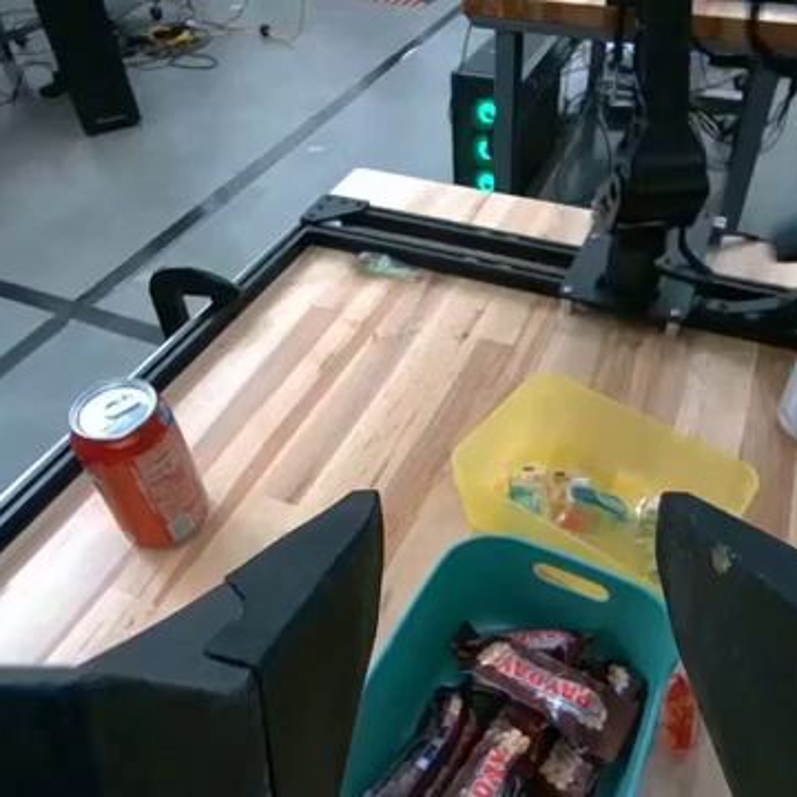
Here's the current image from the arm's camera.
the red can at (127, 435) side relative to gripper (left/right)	Left.
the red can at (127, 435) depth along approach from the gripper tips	0.321 m.
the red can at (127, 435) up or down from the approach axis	Down.
